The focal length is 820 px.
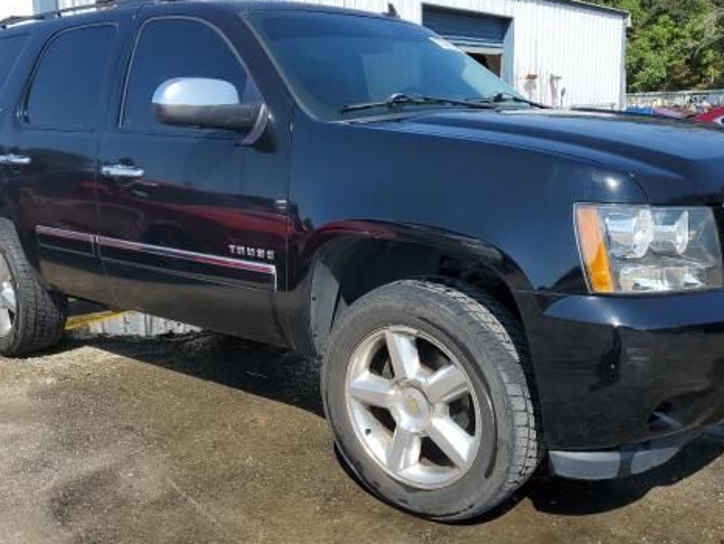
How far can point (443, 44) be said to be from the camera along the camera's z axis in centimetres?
430

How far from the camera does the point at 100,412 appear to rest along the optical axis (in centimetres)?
413

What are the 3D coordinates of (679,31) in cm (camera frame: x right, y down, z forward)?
(1924, -1454, 4922)

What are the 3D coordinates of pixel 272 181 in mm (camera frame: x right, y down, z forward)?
(-345, -352, 3168)

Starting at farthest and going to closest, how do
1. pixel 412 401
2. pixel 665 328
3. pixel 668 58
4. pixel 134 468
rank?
pixel 668 58 → pixel 134 468 → pixel 412 401 → pixel 665 328

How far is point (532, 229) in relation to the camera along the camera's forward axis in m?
2.52

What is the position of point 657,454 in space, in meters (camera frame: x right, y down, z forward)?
(0.93, 0.58, 2.59)

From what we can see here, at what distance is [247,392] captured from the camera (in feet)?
14.4

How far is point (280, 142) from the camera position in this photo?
317 centimetres

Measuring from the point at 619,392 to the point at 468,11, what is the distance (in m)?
15.4

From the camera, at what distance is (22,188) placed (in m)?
4.39

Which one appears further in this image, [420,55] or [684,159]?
[420,55]

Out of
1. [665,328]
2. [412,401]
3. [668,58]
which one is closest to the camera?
[665,328]

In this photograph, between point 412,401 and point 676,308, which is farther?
point 412,401

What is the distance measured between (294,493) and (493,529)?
798mm

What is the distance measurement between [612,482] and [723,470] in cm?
48

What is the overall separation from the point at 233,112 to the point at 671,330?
180 centimetres

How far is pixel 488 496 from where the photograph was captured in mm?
2722

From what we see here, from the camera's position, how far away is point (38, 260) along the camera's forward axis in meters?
4.45

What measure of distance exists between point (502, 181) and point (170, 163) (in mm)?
1581

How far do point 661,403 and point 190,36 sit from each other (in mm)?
2534

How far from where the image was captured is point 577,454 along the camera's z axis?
260 cm

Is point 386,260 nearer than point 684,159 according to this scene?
No
